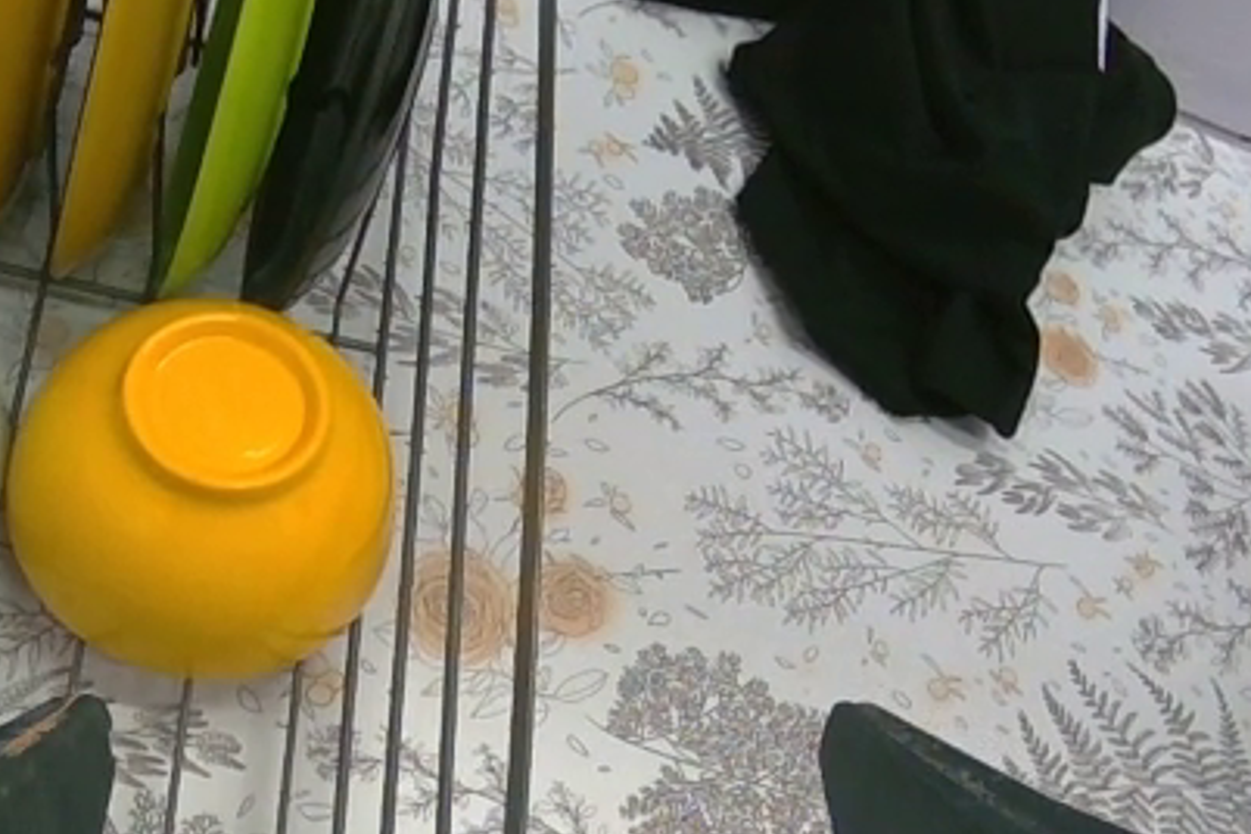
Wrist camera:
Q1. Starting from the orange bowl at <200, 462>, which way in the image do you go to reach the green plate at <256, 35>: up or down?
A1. Up.

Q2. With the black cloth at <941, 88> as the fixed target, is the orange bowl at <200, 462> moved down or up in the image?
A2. Up.

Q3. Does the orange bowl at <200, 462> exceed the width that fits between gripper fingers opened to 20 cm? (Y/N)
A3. N.

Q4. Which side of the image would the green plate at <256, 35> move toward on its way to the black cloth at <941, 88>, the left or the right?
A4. Right.

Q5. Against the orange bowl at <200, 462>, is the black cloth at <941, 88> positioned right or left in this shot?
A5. Right.

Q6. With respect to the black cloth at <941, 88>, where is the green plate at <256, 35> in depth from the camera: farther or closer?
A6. Closer.

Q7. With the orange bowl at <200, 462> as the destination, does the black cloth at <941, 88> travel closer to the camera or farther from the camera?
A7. Closer.

